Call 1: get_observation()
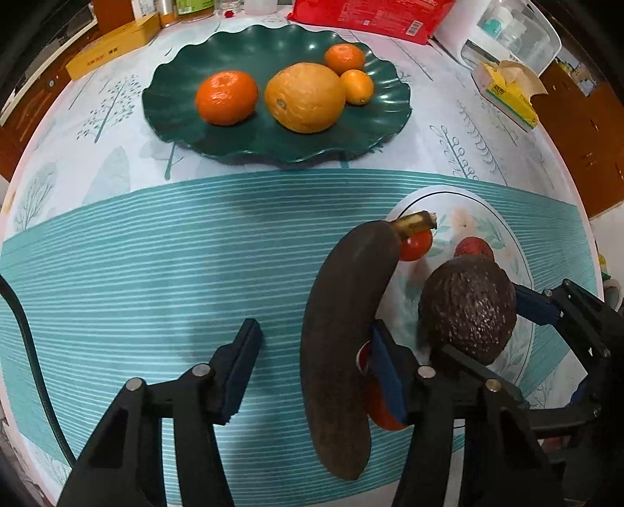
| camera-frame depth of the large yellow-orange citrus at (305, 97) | 4.8 inches. |
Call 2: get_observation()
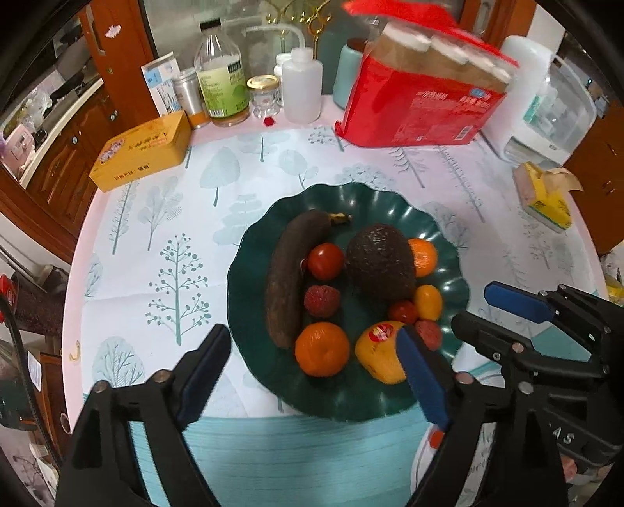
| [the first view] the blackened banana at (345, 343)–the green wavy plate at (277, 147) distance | 4.9 inches. |
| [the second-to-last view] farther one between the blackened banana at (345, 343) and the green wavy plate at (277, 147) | The green wavy plate. |
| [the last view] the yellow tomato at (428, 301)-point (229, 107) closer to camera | The yellow tomato at (428, 301). |
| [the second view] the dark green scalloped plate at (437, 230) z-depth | 9.4 inches. |
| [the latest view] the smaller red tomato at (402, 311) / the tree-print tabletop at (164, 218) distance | 11.8 inches. |
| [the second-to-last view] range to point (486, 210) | 7.0 inches. |
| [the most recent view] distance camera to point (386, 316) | 8.7 inches. |
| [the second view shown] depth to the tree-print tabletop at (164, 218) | 10.5 inches. |
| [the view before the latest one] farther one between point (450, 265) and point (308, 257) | Point (308, 257). |
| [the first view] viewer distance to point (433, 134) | 7.5 inches. |
